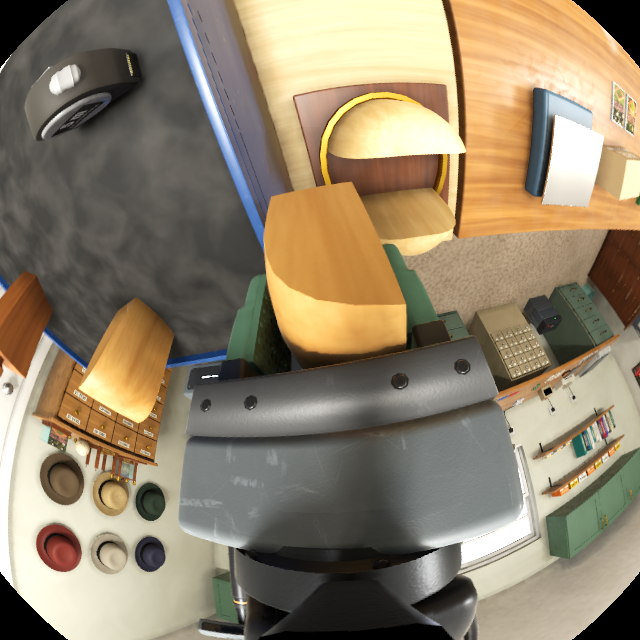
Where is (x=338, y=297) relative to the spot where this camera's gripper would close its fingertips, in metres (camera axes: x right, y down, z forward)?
(0.000, 0.013, -0.068)

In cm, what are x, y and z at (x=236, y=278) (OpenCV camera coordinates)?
(-8.0, -4.0, 22.4)

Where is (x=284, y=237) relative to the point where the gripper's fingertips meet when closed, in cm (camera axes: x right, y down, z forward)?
(-1.9, -1.4, -3.8)

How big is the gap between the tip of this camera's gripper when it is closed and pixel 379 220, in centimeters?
18.2

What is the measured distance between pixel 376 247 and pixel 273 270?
0.034 m

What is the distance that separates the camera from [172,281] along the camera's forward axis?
0.216 meters

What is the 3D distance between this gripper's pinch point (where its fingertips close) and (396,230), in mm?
166

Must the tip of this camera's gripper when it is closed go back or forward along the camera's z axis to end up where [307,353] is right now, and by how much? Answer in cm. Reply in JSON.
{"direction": "back", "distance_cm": 4.9}

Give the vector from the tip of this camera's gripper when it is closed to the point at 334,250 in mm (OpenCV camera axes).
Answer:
(0, -5, -52)

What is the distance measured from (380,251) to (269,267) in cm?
3.7

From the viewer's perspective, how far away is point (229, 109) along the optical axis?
124mm

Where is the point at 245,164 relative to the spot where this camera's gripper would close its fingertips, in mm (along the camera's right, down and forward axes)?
(-60, -97, 21)

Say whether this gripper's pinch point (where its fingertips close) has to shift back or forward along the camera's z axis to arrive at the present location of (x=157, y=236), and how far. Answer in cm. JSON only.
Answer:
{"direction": "forward", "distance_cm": 4.6}

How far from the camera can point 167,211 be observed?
16.1cm

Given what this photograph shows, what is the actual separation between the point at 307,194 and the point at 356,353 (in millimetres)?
102

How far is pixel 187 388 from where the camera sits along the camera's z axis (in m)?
0.497

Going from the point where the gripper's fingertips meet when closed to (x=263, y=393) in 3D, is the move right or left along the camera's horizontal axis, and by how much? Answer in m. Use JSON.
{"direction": "left", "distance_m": 0.022}

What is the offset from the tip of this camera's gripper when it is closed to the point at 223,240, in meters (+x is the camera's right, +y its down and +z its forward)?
(-0.087, -0.050, 0.061)

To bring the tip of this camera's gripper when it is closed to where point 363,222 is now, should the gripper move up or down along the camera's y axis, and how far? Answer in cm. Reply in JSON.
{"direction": "up", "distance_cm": 2.0}

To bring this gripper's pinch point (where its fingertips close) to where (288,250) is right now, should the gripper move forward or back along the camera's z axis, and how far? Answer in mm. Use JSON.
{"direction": "back", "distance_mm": 46}
